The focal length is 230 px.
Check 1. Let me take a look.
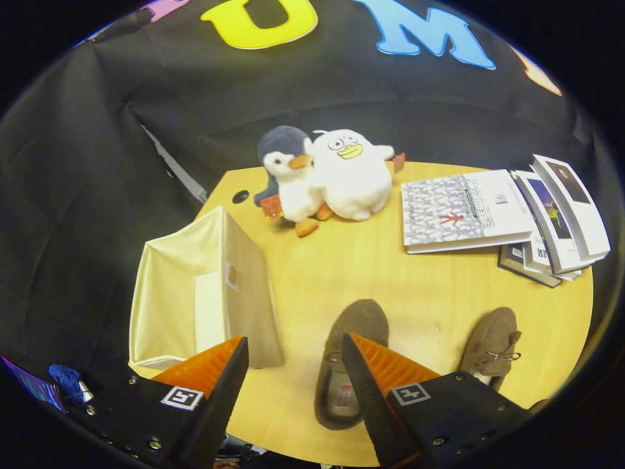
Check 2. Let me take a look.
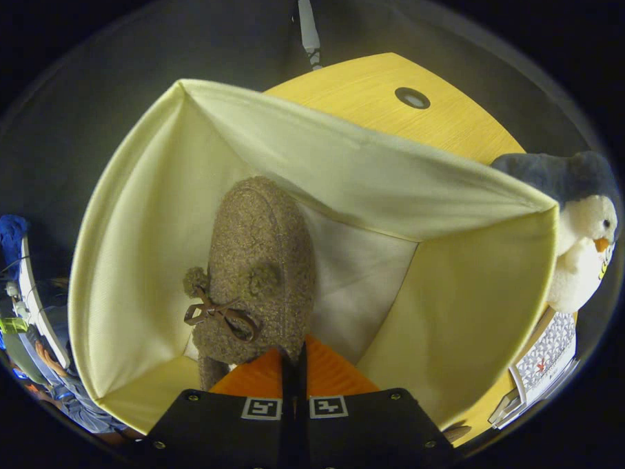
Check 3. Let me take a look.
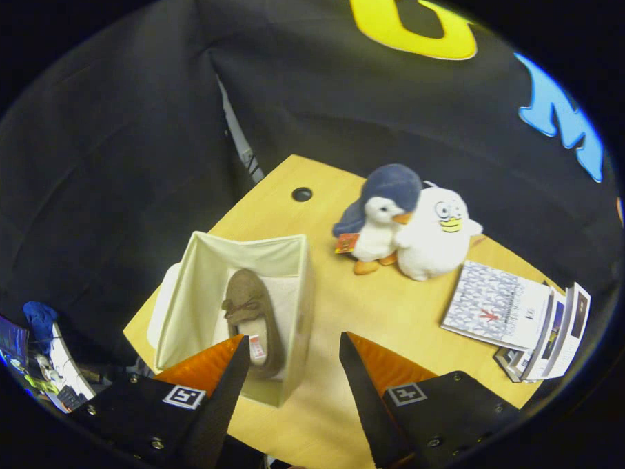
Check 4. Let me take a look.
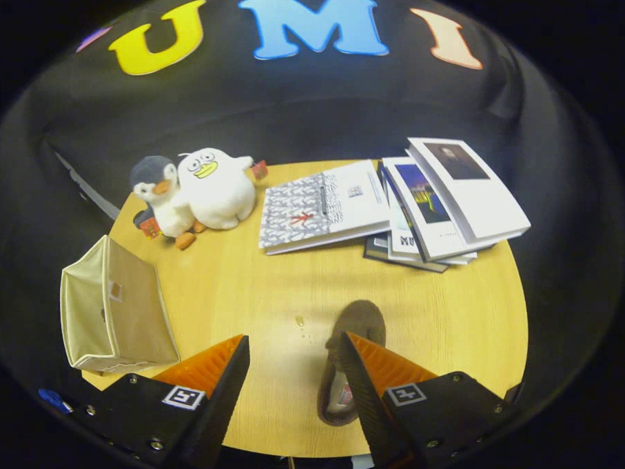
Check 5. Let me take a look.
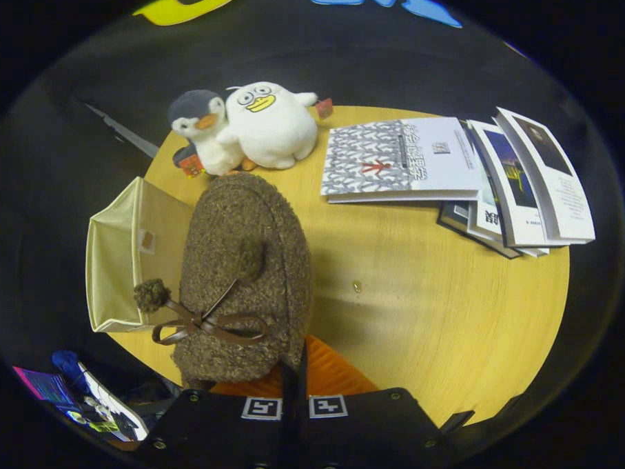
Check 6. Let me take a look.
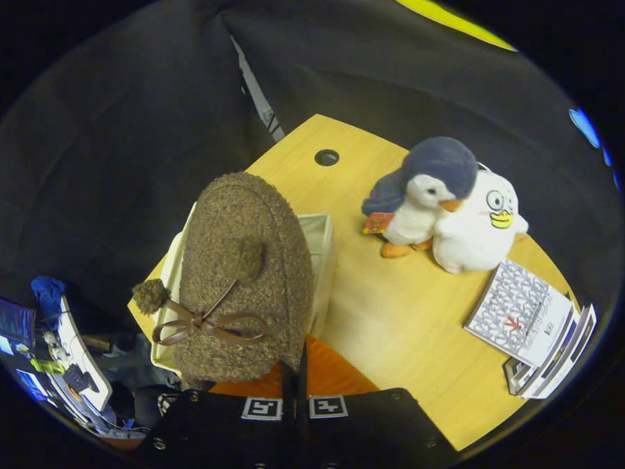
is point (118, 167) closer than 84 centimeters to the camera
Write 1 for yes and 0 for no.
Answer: 1
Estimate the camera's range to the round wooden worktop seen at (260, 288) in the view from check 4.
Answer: roughly 39.3 centimeters
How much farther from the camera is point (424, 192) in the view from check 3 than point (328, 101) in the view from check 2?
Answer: 6.9 centimeters
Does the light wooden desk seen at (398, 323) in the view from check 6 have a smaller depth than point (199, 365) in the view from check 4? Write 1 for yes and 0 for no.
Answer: 0
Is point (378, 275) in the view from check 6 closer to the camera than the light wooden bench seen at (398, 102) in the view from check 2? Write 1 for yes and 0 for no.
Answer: 0
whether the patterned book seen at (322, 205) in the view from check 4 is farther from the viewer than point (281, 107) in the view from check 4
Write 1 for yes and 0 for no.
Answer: 0
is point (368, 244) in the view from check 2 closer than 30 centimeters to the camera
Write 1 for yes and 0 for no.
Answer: 1
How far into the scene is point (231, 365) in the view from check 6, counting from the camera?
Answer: roughly 8.5 centimeters
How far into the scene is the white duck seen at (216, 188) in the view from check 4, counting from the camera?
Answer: roughly 39.7 centimeters
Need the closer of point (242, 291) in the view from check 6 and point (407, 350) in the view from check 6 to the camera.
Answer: point (242, 291) in the view from check 6
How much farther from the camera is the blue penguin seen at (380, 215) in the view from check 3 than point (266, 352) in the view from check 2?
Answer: 22.7 centimeters
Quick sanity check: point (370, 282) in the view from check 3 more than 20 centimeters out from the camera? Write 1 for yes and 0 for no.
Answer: 1
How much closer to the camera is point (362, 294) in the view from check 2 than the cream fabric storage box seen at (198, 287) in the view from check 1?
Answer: 22.6 centimeters
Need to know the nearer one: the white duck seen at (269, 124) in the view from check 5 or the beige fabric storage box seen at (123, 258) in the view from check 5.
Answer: the white duck
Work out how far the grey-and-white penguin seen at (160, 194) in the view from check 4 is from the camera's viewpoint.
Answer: roughly 36.6 centimeters
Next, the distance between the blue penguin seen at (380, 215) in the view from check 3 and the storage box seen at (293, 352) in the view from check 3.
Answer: roughly 25.0 centimeters
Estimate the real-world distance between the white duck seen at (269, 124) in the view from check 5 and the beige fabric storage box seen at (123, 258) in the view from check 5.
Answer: roughly 44.0 centimeters
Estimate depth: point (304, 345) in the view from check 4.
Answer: roughly 32.6 centimeters
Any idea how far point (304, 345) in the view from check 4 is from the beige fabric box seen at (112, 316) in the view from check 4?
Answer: roughly 31.4 centimeters
